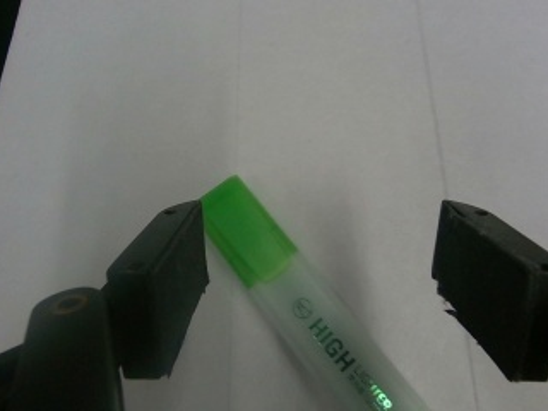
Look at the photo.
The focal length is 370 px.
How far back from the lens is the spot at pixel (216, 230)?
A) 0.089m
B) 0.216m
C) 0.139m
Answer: C)
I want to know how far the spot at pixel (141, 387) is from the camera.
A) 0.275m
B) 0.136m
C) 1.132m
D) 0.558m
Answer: B)
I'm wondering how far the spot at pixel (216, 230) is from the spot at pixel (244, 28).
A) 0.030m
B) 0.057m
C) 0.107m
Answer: C)
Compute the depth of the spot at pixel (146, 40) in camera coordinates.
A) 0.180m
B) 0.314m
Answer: A)
